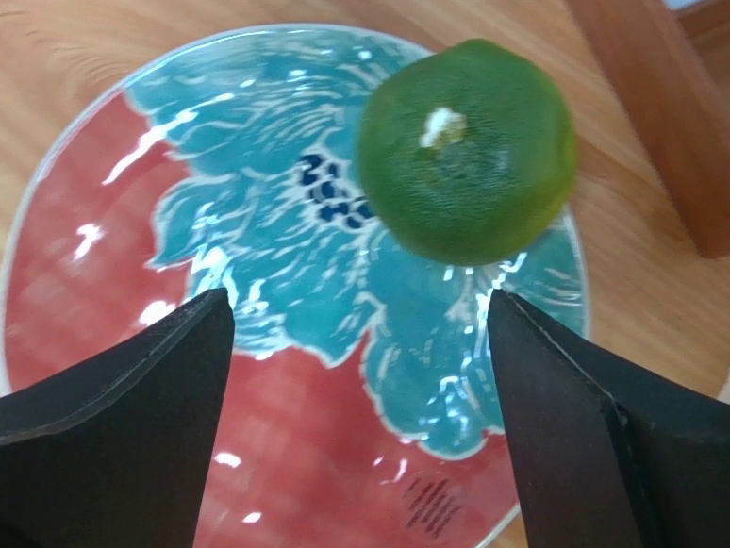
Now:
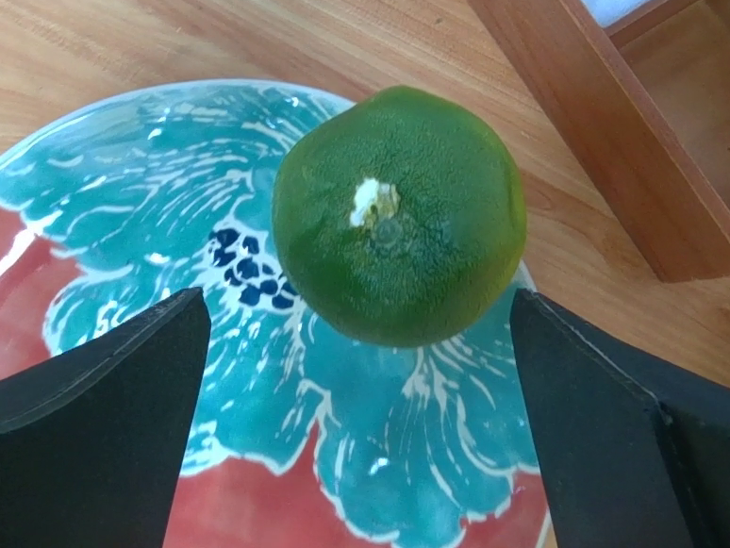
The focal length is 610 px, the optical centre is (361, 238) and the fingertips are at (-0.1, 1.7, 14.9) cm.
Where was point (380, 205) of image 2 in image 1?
[449, 131]
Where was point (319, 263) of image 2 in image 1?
[390, 176]
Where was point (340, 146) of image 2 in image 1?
[422, 80]
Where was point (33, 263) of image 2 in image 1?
[153, 161]
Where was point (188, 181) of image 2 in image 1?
[287, 109]
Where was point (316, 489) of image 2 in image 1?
[360, 385]
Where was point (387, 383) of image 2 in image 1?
[434, 306]
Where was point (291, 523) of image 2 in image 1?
[336, 410]
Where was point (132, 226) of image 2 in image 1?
[236, 141]
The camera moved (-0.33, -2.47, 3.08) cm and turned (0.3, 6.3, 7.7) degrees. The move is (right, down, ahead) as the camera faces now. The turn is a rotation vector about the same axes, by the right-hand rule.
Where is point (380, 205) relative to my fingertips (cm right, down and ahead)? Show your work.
Match in image 1: (449, 131)
Lens distortion: small
Corrected for the turn = (449, 131) rotated by (-0.3, -6.3, -7.7) degrees = (367, 129)
Disparity in y = 129 - 205 = -76 px
Pixels from centre = 129 - 238 = -109 px
Depth = (focal length × move down - pixels from centre × move ahead) / disparity = (610 × (-2.47) - (-109) × 3.08) / (-76) = (-1506.7 - (-335.72)) / (-76) = -1170.98 / (-76) = 15.4 cm
Right of the camera = (x - centre x) × depth / focal length = (380 - 361) × 15.4 / 610 = 0.5 cm
Down from the camera = (y - centre y) × depth / focal length = (205 - 238) × 15.4 / 610 = -0.8 cm
Offset = (right, down, depth) - fingertips = (0.5, -0.8, 15.4) - (-0.1, 1.7, 14.9) = (0.6, -2.5, 0.5) cm
Between the fingers? no
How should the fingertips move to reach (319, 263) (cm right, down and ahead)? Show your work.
Match in image 1: (390, 176)
Lens distortion: small
Corrected for the turn = (390, 176) rotated by (-0.3, -6.3, -7.7) degrees = (315, 180)
Disparity in y = 180 - 263 = -83 px
Pixels from centre = 180 - 238 = -58 px
Depth = (focal length × move down - pixels from centre × move ahead) / disparity = (610 × (-2.47) - (-58) × 3.08) / (-83) = (-1506.7 - (-178.64)) / (-83) = -1328.06 / (-83) = 16.0 cm
Right of the camera = (x - centre x) × depth / focal length = (319 - 361) × 16.0 / 610 = -1.1 cm
Down from the camera = (y - centre y) × depth / focal length = (263 - 238) × 16.0 / 610 = 0.7 cm
Offset = (right, down, depth) - fingertips = (-1.1, 0.7, 16.0) - (-0.1, 1.7, 14.9) = (-1.0, -1.0, 1.1) cm
Between the fingers? maybe
